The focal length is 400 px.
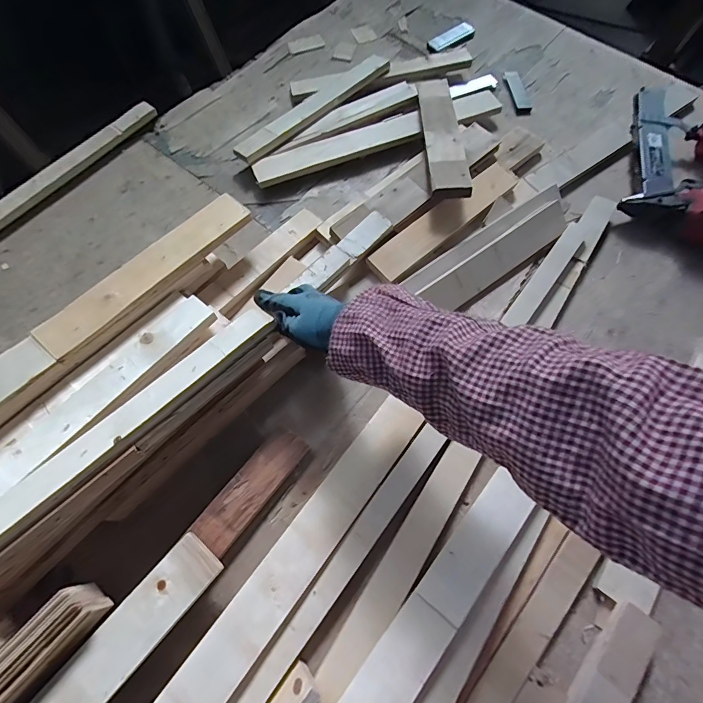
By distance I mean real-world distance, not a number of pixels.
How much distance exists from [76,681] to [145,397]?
252 millimetres

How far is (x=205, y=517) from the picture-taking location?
1.452 feet

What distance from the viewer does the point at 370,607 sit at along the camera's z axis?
41.5 cm

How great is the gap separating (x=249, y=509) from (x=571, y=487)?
339 mm

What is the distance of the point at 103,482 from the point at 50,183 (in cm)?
53.4

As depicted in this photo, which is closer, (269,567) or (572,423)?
(572,423)

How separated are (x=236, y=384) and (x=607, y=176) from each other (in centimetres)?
67.6

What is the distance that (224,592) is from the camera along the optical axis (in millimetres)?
435

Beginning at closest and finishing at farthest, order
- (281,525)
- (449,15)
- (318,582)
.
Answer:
(318,582) → (281,525) → (449,15)

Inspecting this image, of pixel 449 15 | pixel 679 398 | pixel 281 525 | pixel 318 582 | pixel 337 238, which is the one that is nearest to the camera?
pixel 679 398

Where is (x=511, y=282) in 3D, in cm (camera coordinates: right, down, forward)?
(23.4, -10.1, 59.2)

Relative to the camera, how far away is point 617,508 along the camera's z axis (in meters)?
0.201

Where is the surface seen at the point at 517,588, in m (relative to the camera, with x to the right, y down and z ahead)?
(0.172, 0.245, 0.418)

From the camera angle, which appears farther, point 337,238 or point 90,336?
point 337,238

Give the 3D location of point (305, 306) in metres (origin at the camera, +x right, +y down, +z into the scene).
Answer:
(-0.048, -0.047, 0.416)

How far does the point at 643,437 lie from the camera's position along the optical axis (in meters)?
0.198

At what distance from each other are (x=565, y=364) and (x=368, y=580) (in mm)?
329

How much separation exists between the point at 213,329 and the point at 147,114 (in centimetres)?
48.9

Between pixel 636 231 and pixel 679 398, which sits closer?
pixel 679 398

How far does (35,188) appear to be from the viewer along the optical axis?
0.636 meters

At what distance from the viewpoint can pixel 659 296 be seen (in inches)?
23.20

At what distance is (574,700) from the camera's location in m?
0.383

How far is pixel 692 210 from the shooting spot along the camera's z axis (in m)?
0.596
